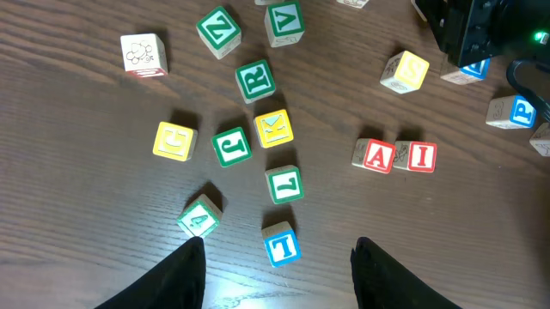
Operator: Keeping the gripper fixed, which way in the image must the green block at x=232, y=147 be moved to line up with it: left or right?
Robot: right
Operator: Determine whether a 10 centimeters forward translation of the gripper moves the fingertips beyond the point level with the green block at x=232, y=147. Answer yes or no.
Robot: no
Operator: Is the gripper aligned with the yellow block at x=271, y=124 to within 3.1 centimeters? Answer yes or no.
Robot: yes
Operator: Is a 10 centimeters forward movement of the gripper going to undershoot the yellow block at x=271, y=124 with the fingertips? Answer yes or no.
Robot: yes
